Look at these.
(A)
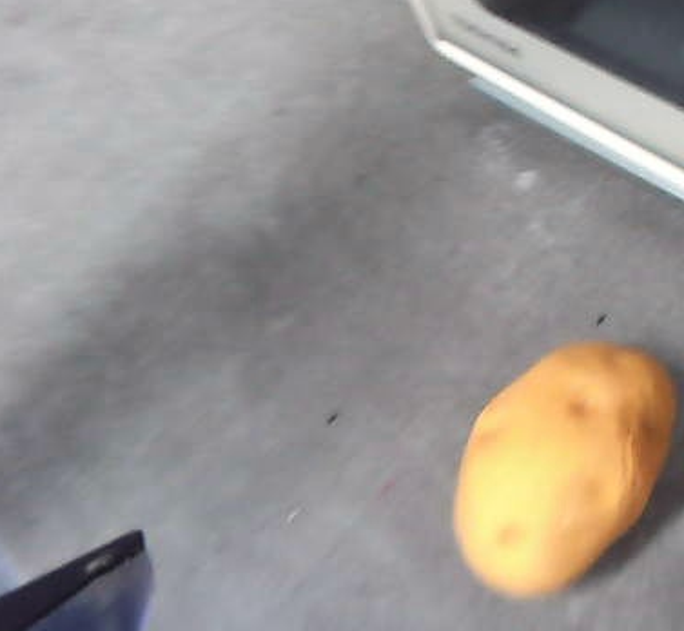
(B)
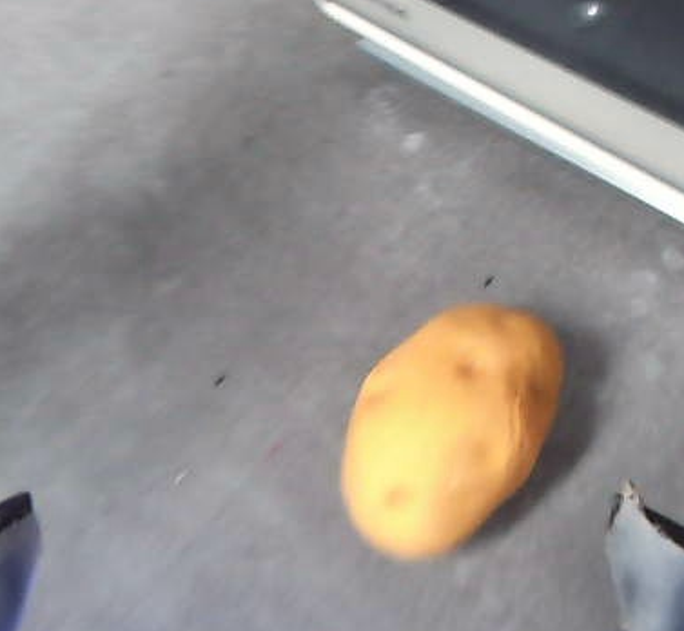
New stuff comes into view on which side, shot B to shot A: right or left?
Left
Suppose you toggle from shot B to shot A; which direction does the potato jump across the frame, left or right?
Right
